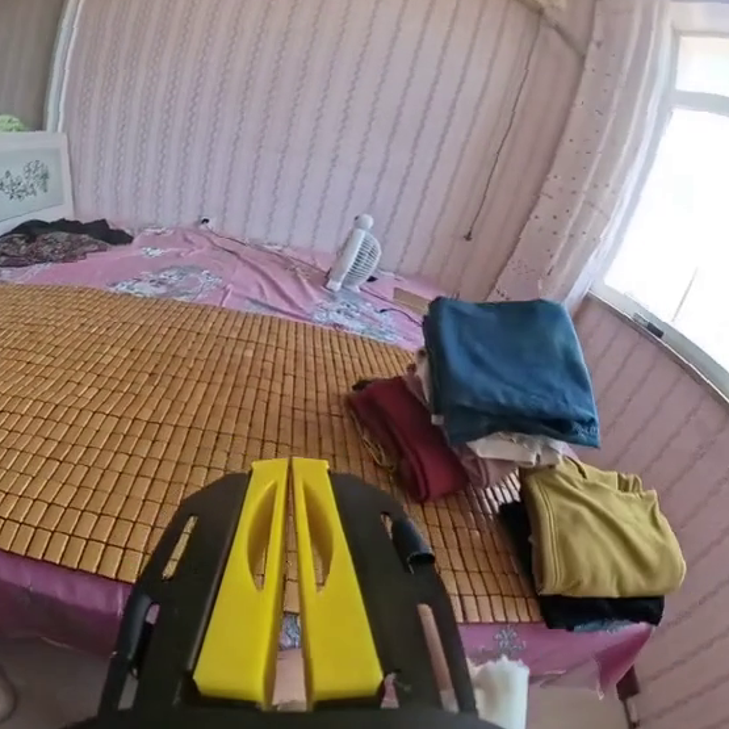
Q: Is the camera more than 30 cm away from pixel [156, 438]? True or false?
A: true
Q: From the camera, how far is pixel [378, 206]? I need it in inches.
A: 80.6 in
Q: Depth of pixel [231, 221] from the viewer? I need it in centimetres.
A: 196.7 cm
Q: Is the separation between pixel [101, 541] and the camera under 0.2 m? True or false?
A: false
